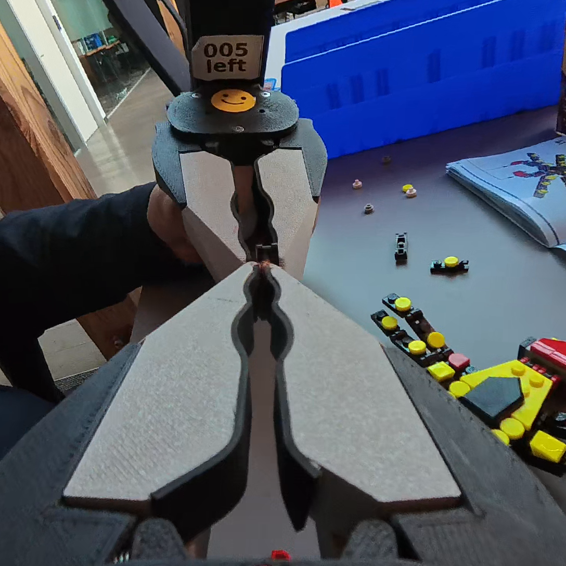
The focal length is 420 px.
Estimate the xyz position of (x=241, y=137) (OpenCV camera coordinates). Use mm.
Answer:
(-23, -77, 229)

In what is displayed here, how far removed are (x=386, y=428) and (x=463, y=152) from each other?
385 mm

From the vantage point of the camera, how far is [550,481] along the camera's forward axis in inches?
6.32

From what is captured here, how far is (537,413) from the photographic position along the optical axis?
0.16 m

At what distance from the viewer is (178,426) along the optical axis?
0.07 metres

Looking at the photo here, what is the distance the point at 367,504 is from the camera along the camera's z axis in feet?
0.21

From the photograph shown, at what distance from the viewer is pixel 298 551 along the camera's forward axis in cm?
15.9

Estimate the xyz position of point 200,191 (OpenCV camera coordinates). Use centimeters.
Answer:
(-4.0, -4.3, 20.1)

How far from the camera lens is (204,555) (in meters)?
0.17

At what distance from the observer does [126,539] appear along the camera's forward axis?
56mm

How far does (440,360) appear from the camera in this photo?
199mm

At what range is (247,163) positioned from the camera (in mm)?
243

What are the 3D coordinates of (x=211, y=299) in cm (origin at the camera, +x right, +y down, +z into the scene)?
(-2.0, 0.5, 11.1)
